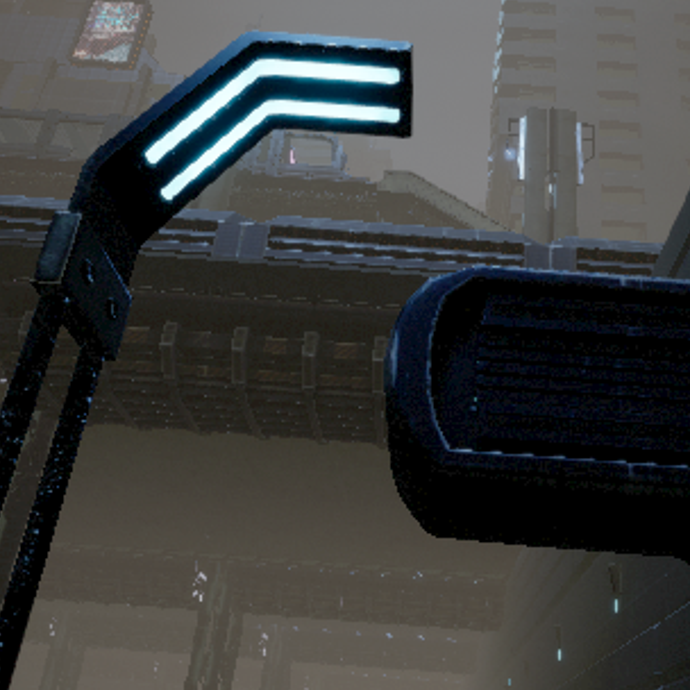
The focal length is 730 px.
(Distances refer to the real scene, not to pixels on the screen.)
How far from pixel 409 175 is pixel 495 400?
1294 inches

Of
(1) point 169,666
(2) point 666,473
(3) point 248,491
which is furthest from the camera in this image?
(1) point 169,666

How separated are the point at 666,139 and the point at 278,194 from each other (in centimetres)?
3187

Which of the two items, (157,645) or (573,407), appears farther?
(157,645)

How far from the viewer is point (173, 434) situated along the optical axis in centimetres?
2125

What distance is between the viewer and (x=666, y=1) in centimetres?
5935

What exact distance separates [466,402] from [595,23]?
64.2 m

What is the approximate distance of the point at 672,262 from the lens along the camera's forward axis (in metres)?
11.3

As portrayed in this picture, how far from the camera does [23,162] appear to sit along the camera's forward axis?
116ft

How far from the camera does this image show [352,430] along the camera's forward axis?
605 inches

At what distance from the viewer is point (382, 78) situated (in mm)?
2604

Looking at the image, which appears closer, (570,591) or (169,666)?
(570,591)

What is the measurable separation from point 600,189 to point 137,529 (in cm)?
3698

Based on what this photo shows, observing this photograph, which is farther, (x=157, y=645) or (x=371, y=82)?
(x=157, y=645)

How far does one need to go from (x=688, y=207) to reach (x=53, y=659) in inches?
1860

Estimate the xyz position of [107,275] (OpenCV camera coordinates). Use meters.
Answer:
(-0.70, -0.19, 2.37)

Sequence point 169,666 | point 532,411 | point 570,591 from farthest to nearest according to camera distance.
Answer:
point 169,666
point 570,591
point 532,411

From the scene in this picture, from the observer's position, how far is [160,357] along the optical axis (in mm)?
14696

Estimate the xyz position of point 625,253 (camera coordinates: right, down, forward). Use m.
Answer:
(5.55, -1.76, 14.20)

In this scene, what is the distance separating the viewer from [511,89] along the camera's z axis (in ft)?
184

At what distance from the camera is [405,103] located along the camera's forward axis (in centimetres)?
270

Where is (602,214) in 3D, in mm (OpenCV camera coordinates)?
(17204, -8431, 48426)

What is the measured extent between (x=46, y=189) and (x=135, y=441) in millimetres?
17741
